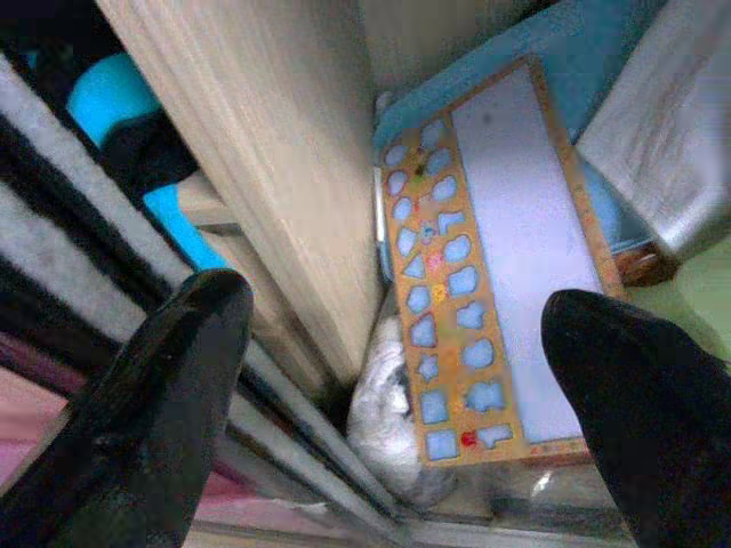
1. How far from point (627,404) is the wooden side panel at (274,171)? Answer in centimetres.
about 22.9 cm
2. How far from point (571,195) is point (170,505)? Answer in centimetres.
about 34.7 cm
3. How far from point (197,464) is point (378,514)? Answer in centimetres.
about 40.0 cm
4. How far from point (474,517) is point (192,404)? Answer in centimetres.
about 59.4 cm
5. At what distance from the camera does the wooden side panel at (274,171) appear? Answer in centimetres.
about 26.6 cm
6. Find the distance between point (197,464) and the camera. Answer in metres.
about 0.076 m
